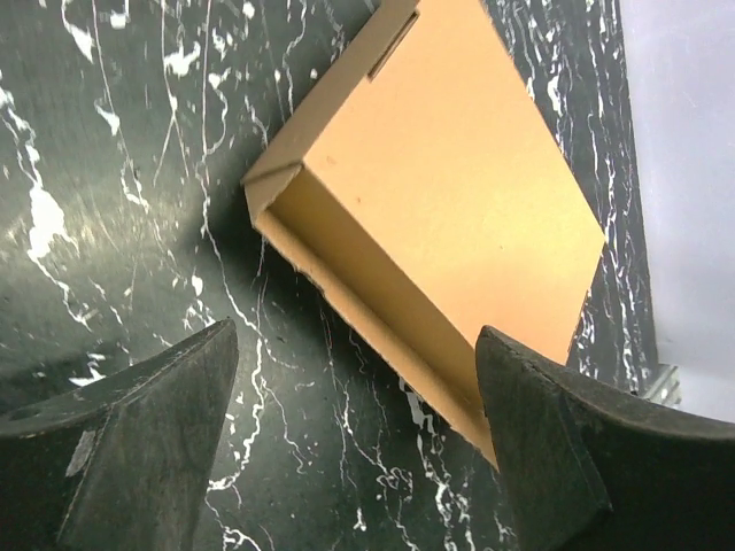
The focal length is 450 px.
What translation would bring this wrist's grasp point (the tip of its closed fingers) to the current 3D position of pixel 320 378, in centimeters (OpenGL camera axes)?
(-2.1, -4.1, -12.0)

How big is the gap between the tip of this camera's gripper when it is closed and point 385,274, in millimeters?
90

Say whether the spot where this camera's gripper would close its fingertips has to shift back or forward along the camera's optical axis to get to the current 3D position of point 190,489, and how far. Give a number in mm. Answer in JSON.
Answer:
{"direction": "back", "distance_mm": 40}

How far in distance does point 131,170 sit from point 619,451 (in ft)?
0.694

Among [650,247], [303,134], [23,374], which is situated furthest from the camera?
[650,247]

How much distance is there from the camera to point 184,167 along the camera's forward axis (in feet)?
0.718

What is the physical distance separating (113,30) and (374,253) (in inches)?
6.14

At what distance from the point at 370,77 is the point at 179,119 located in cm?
9.5

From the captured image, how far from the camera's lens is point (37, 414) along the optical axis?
0.073 metres

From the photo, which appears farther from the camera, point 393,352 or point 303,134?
point 393,352

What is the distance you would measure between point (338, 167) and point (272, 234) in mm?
46

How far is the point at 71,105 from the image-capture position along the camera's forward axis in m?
0.188

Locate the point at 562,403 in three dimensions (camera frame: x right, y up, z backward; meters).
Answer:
(0.038, -0.024, -0.085)

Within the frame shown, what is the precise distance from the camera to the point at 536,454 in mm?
96

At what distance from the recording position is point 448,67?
25.7 cm

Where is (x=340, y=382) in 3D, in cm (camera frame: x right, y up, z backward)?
(-1.2, -6.5, -27.9)

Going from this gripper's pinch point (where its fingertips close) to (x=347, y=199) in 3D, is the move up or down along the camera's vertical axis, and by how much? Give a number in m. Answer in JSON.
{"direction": "up", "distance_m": 0.055}

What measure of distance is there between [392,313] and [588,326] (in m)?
0.357

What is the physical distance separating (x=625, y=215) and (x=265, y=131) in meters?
0.547

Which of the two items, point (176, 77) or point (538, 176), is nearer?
point (176, 77)

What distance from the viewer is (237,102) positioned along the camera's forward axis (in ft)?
0.782

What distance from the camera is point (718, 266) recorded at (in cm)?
64.3

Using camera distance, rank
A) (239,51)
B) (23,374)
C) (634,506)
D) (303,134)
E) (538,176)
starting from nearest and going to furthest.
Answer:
(634,506), (23,374), (303,134), (239,51), (538,176)

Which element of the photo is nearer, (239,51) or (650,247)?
(239,51)

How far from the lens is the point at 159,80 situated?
0.696 feet

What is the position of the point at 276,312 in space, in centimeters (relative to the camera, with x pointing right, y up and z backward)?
(-4.6, -1.9, -25.1)

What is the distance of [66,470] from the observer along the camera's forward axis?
0.064 metres
